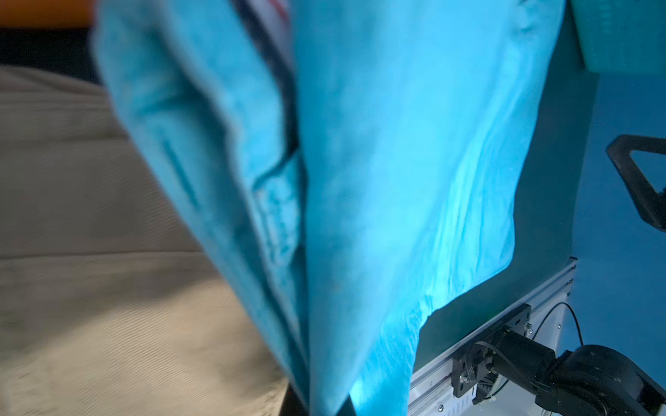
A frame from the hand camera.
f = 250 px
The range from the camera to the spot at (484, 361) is 0.359m.
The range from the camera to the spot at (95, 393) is 0.121m.
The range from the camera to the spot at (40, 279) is 0.105m.
